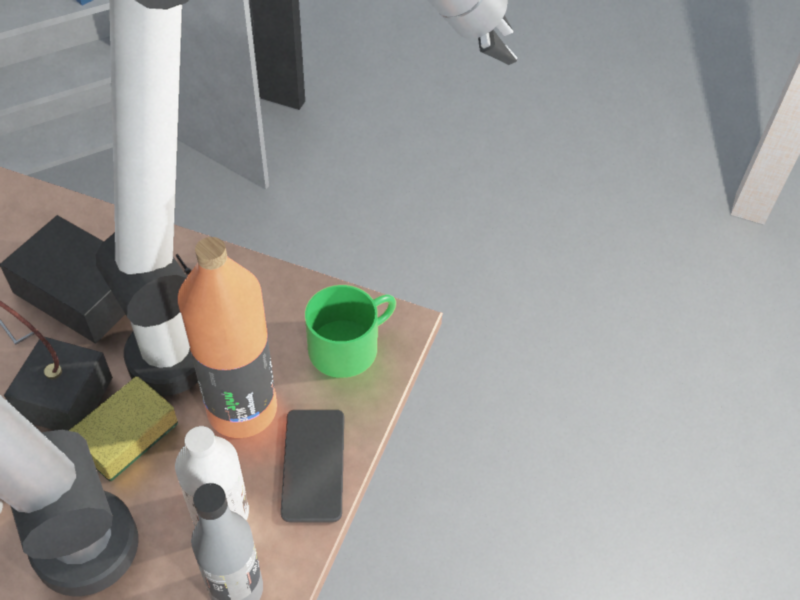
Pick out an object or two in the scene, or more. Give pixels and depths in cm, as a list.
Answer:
- sponge (126, 427): 114.1 cm
- bottle (210, 467): 99.6 cm

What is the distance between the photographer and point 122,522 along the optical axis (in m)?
1.073

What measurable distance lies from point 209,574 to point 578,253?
161.2 centimetres

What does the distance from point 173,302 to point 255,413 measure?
16.7 centimetres

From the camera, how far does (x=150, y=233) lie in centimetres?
101.4

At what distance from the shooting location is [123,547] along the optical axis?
1.056m

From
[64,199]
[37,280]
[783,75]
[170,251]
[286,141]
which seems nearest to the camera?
[170,251]

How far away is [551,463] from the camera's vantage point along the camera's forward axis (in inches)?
80.16

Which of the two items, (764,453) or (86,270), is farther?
(764,453)

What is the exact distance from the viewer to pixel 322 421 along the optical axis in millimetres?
1189

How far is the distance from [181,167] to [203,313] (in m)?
1.624

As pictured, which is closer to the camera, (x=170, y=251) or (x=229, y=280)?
(x=229, y=280)

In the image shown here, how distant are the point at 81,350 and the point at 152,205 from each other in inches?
11.19

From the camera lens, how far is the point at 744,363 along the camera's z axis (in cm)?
220.5

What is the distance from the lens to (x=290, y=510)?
3.663ft

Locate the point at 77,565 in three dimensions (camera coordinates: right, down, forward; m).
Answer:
(-0.351, 0.289, 1.042)

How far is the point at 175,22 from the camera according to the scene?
33.52 inches

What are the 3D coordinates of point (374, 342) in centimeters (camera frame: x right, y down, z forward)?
(-3.3, 5.4, 122.4)
